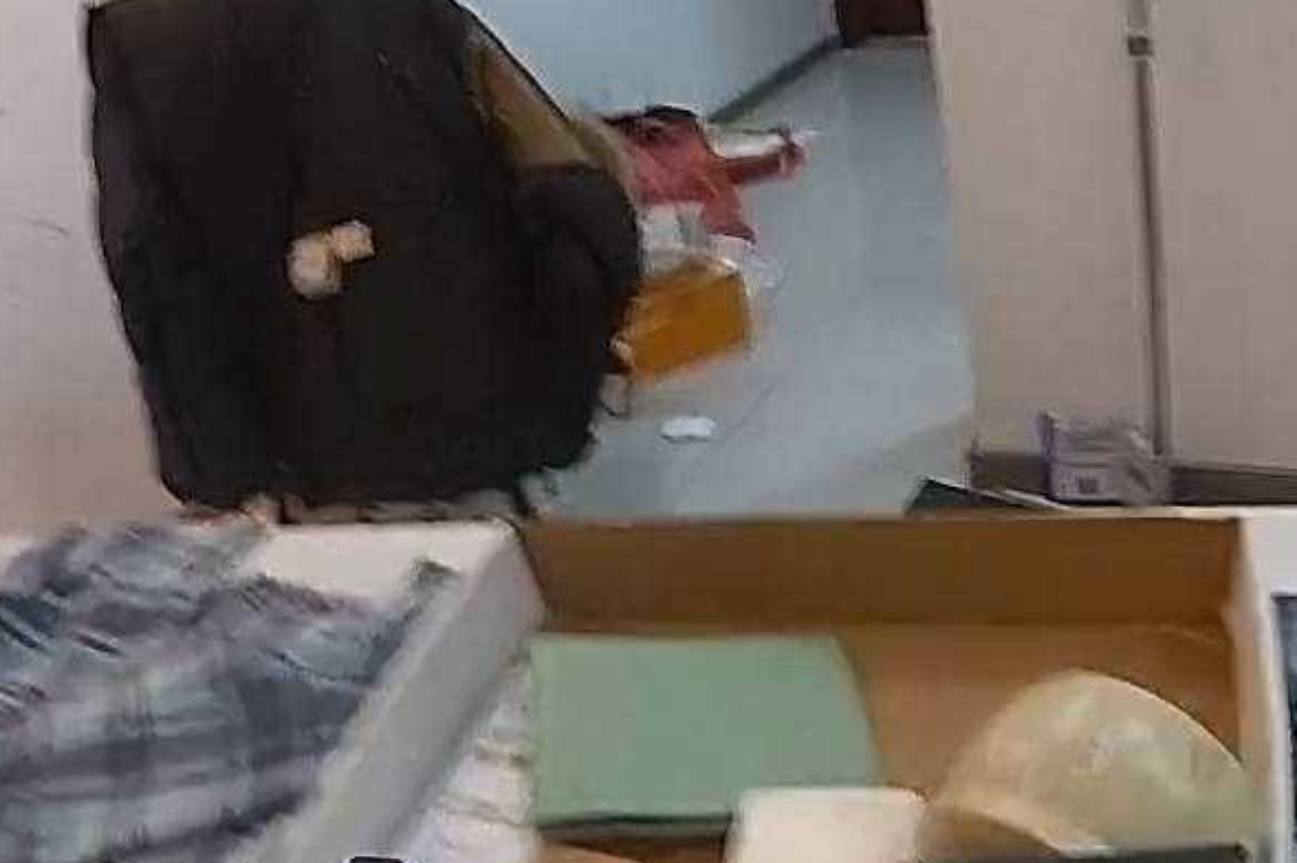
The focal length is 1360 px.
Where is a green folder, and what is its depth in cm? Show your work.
Pixel: (655, 736)
Opposite edges: (535, 735), (870, 738)
Span in pixels = √((870 - 535)² + (738 - 735)²) = 335 px
Physical span ≈ 9.4 cm
Distance = focal length × physical span / span in pixels = 1360 × 9.4 / 335 = 38.2 cm
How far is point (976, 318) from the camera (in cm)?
173.1
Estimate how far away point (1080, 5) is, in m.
1.459
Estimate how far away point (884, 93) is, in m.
3.836
